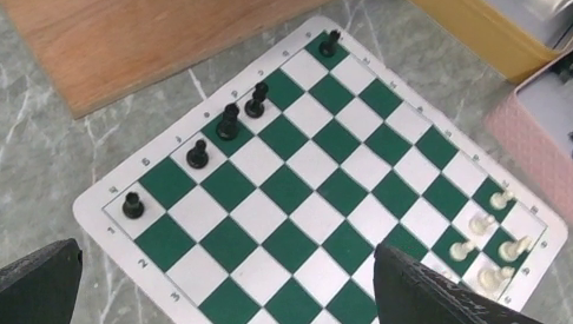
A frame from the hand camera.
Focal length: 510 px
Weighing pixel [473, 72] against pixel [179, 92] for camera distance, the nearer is pixel [179, 92].
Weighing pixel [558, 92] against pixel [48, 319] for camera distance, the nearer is pixel [48, 319].
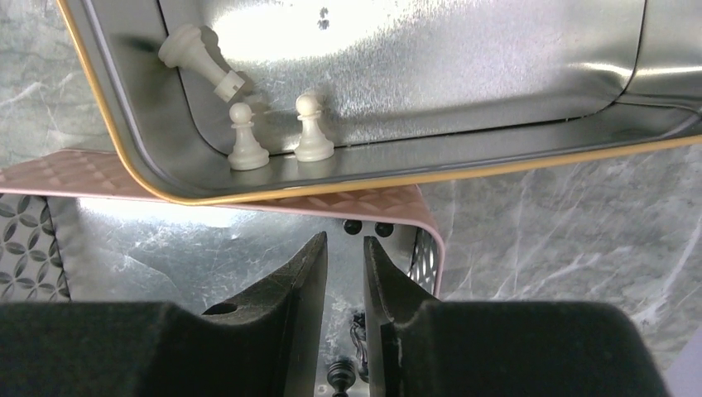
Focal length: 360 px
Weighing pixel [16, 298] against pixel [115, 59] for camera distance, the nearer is pixel [115, 59].
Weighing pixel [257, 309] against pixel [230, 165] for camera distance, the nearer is pixel [257, 309].
